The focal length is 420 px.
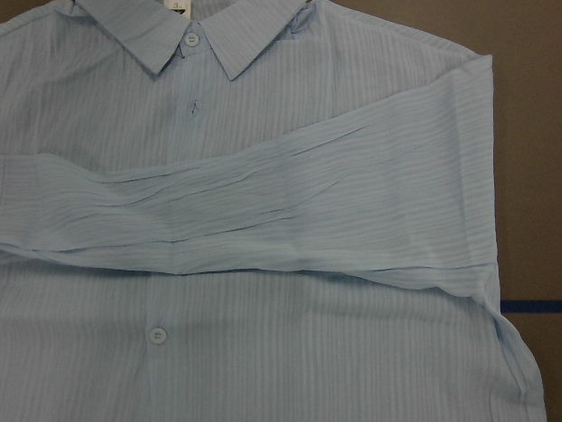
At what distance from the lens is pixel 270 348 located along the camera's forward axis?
0.315m

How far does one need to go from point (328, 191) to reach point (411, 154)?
7.6 centimetres

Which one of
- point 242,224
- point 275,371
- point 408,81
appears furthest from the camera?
point 408,81

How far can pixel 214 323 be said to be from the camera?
314mm

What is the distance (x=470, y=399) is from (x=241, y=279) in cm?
18.9

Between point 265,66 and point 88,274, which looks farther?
point 265,66

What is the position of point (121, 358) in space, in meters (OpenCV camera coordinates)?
(-0.121, 0.111, 0.317)

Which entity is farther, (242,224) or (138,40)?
(138,40)

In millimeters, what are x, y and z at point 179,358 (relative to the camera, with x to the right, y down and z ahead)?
(-76, 111, 316)

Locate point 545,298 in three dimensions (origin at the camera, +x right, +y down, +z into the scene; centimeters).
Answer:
(20.5, 6.8, 32.4)

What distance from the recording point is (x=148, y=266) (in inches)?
12.61

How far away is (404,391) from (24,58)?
0.426 meters

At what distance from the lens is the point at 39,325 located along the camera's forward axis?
0.318 metres

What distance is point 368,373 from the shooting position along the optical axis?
312 millimetres

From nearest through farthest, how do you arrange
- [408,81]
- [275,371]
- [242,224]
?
[275,371] → [242,224] → [408,81]

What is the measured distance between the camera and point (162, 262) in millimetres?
322

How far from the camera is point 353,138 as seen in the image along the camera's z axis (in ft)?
1.162

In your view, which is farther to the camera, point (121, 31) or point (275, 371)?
point (121, 31)

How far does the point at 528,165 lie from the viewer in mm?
348

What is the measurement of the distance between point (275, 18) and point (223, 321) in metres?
0.264

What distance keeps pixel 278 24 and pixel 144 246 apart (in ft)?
0.732

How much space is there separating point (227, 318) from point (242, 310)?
0.042ft

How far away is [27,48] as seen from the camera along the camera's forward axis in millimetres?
378
